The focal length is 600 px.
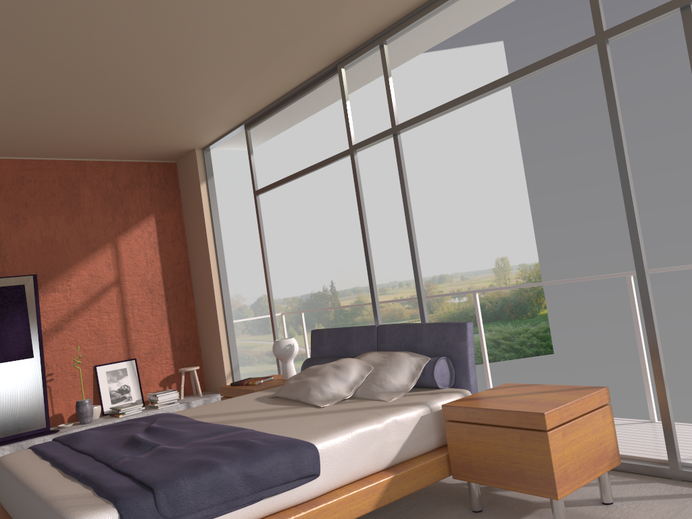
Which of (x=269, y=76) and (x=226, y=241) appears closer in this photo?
(x=269, y=76)

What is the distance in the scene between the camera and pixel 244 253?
24050 mm

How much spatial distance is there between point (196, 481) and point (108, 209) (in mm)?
5249

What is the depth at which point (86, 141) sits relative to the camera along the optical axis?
623cm

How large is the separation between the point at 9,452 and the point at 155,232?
2.83 m

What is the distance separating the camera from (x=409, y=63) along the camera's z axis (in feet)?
79.6

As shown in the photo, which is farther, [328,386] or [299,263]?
[299,263]

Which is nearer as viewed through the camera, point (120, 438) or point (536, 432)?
point (536, 432)

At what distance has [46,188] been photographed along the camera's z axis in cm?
657

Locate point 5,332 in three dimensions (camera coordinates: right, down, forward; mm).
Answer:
(-3283, 706, 5770)

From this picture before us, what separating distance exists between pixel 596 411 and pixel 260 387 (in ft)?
8.89

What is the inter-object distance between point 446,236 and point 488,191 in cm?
249

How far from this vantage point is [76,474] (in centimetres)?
270

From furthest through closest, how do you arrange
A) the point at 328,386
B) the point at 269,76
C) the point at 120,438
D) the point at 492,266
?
the point at 492,266 > the point at 269,76 > the point at 328,386 > the point at 120,438

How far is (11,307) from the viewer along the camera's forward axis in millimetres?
5844

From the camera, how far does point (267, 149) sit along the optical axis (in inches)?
954

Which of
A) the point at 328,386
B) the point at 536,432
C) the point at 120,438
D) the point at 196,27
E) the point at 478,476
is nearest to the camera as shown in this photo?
the point at 536,432

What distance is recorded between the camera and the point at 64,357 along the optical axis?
645 centimetres

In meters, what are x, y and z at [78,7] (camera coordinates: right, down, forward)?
(-1.62, -1.53, 3.63)

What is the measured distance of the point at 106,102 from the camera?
5219mm

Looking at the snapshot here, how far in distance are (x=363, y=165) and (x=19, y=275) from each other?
61.4 feet

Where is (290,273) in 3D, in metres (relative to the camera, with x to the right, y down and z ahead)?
(-2.20, 0.55, 23.95)

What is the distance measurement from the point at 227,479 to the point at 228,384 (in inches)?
182
